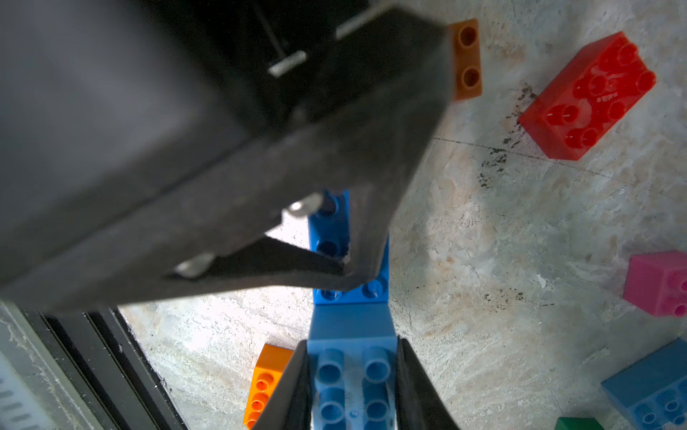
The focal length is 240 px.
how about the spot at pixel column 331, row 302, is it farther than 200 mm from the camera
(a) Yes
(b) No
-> b
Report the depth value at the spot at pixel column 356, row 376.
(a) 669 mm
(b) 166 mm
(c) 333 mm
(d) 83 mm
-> d
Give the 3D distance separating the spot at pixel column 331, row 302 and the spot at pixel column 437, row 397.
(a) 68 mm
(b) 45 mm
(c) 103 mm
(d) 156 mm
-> b
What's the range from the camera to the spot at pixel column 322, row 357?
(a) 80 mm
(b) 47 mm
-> a
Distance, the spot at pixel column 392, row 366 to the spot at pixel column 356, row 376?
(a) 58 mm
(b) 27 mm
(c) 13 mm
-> c
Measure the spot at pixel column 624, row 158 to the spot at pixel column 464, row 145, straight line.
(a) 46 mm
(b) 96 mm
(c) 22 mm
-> b
